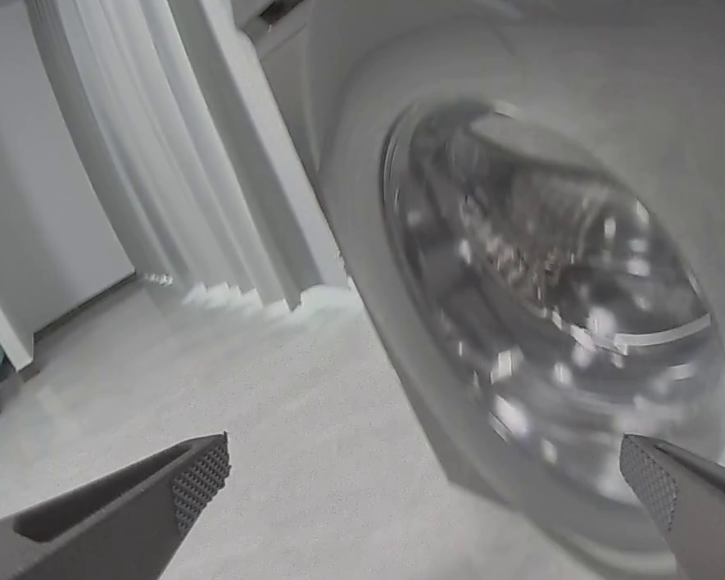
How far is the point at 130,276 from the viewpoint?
3.643 m

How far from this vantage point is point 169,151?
67.00 inches

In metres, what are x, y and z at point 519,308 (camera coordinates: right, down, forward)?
(0.177, 0.024, 0.463)

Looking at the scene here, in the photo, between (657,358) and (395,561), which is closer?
(657,358)

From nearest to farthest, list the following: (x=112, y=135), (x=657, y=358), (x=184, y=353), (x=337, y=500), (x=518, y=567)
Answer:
(x=657, y=358)
(x=518, y=567)
(x=337, y=500)
(x=184, y=353)
(x=112, y=135)

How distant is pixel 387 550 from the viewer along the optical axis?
0.660m

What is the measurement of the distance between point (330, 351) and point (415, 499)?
0.656 meters

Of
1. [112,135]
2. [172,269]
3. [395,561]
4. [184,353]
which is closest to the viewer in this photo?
[395,561]

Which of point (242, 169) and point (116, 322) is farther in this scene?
point (116, 322)

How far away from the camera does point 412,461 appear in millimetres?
815

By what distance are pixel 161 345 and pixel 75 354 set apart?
103.4 centimetres

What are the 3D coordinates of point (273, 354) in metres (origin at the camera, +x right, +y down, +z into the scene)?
(-0.307, 0.223, 1.469)

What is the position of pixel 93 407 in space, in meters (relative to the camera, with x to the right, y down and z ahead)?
(-1.139, 0.521, 1.661)

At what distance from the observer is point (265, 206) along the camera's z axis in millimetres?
1450

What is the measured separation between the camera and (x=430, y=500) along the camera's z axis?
2.348 feet

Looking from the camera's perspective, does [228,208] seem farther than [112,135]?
No

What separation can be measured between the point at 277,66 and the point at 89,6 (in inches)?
79.34

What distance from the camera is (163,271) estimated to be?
2.885 metres

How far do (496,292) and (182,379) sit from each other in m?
1.439

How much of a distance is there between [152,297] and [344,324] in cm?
215.2

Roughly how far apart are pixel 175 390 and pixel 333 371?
0.684 meters

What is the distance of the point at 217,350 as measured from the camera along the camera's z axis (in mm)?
1701

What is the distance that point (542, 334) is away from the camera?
44.2 centimetres
